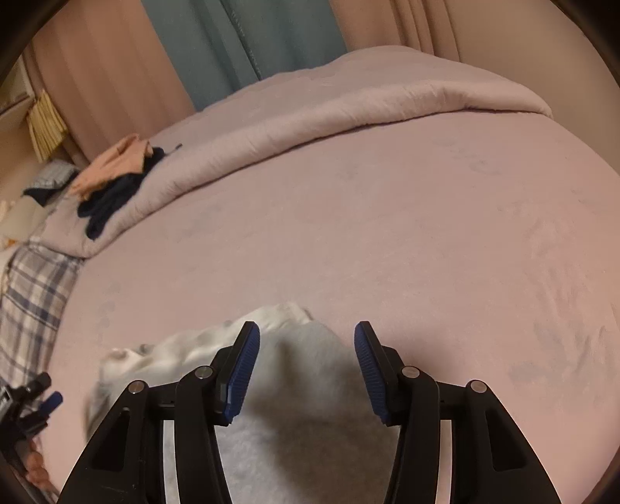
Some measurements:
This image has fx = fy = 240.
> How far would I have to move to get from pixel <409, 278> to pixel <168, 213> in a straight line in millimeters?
513 mm.
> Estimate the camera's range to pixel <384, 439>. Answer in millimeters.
125 mm.
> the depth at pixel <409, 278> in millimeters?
209 mm.
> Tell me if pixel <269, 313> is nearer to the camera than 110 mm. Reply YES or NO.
NO.
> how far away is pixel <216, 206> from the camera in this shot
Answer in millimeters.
404 mm.
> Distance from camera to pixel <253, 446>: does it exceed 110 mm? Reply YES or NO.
YES.
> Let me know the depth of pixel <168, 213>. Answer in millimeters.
474 mm.
